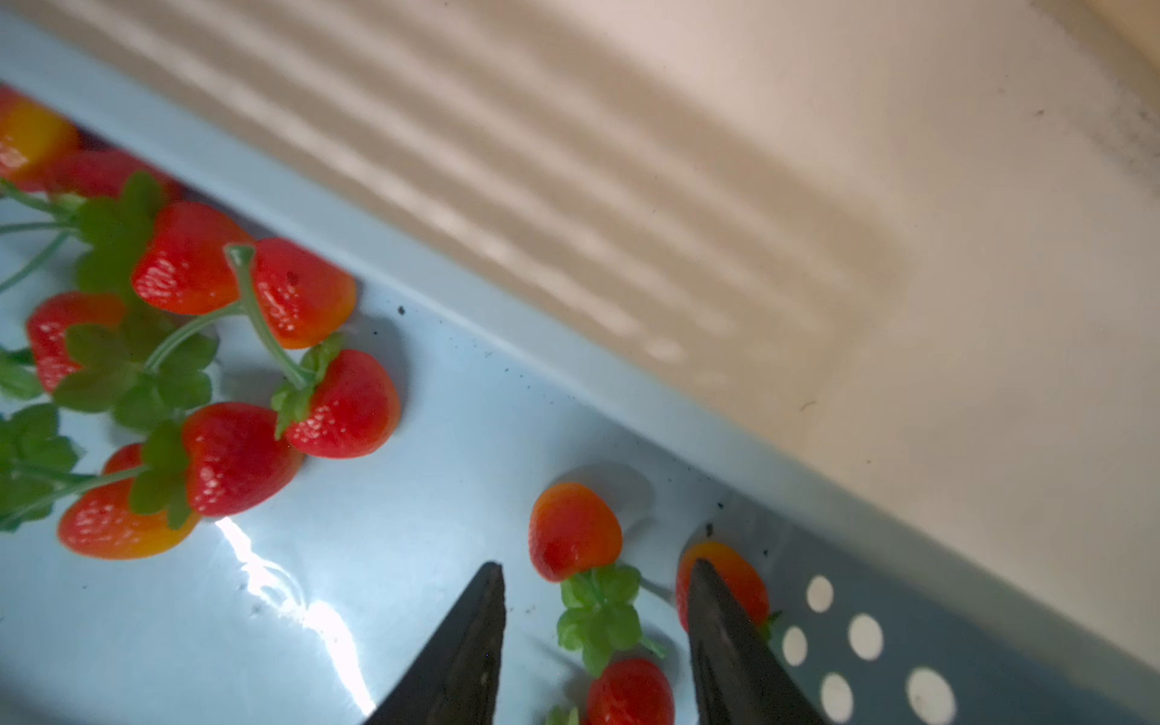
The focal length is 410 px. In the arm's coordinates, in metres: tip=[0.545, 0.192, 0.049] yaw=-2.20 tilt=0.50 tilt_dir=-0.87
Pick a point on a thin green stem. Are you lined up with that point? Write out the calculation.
Thin green stem: at (195, 325)
Spot straight below the gripper: (573, 542)
Gap right in the picture ≈ -0.107 m
Gap up in the picture ≈ 0.058 m
Picture right, in the arm's axes = (cos(yaw), sin(yaw)) = (cos(-2.20), sin(-2.20)) = (-0.589, -0.808)
Picture up, in the arm's axes = (-sin(yaw), cos(yaw)) = (0.808, -0.589)
Move = gap right · picture right + gap up · picture up = -0.107 · (-0.589, -0.808) + 0.058 · (0.808, -0.589) = (0.110, 0.052) m
New position = tip + move = (0.545, 0.192) + (0.110, 0.052) = (0.655, 0.244) m
Length of the move = √(0.110² + 0.052²) = 0.122 m
Lined up (within 0.02 m)? 0.122 ≥ 0.02, so no
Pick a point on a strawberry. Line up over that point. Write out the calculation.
Strawberry: at (243, 464)
Spot straight below the gripper: (573, 542)
Gap right in the picture ≈ -0.091 m
Gap up in the picture ≈ 0.023 m
Picture right, in the arm's axes = (cos(yaw), sin(yaw)) = (cos(-2.20), sin(-2.20)) = (-0.589, -0.808)
Picture up, in the arm's axes = (-sin(yaw), cos(yaw)) = (0.808, -0.589)
Move = gap right · picture right + gap up · picture up = -0.091 · (-0.589, -0.808) + 0.023 · (0.808, -0.589) = (0.072, 0.060) m
New position = tip + move = (0.545, 0.192) + (0.072, 0.060) = (0.617, 0.252) m
Length of the move = √(0.072² + 0.060²) = 0.094 m
Lined up already (within 0.02 m)? 0.094 ≥ 0.02, so no
